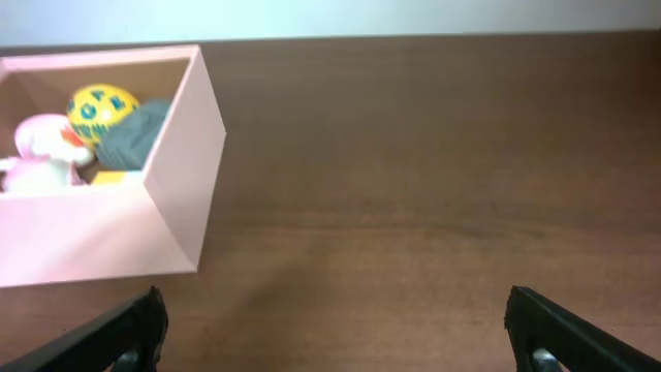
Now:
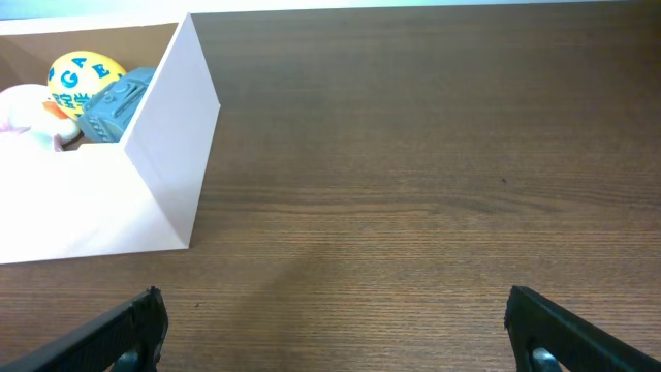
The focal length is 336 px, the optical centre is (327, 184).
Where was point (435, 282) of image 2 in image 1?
[429, 305]
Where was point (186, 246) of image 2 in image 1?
[195, 269]
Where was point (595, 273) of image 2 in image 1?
[580, 296]
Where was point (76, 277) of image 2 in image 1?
[91, 298]
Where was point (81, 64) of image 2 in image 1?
[99, 97]
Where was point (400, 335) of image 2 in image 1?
[396, 355]
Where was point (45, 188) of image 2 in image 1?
[69, 216]
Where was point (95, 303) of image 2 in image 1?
hidden
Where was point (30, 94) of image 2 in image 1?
[49, 123]
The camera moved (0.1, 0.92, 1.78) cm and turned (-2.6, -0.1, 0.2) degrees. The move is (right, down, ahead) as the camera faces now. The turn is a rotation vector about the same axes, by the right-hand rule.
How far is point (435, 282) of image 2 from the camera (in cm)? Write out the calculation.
Match in image 1: (429, 305)
Lens distortion: small
Corrected for the turn = (429, 305) rotated by (2.6, 0.1, -0.2) degrees = (428, 288)
Parallax in x = 428 − 435 = -7 px, too small to triangulate
Depth by eye ≈ 23.1 cm
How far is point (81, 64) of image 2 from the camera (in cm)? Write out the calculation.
Match in image 1: (99, 97)
Lens distortion: small
Corrected for the turn = (99, 97) rotated by (2.6, 0.1, -0.2) degrees = (97, 81)
Parallax in y = 81 − 64 = 17 px
Pixels from centre = 81 − 184 = -103 px
Depth = (focal length × move down − pixels from centre × move ahead) / parallax = (336 × 0.92 − (-103) × 1.78) / 17 = (309.12 − (-183.34)) / 17 = 492.46 / 17 = 29.0 cm
